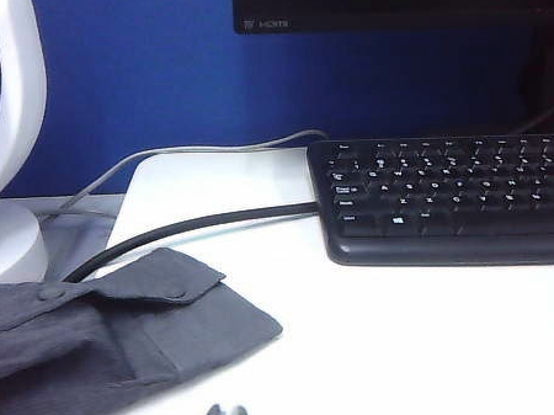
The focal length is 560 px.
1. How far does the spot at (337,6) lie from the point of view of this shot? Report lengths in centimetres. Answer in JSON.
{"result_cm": 40.4}
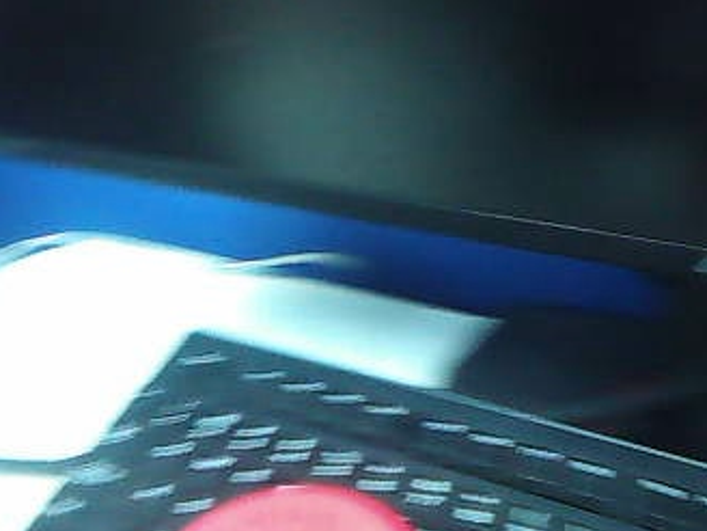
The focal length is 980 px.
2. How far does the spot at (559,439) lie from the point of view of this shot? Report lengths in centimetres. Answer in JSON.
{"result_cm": 36.2}
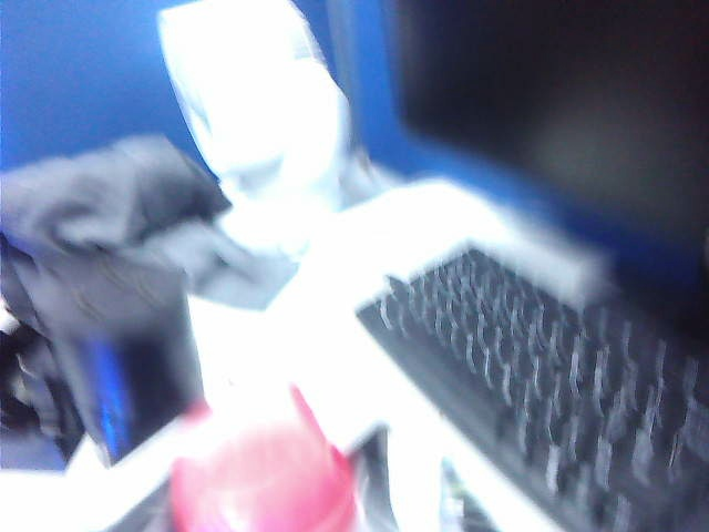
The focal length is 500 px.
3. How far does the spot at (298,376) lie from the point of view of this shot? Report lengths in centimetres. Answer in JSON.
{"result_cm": 42.4}
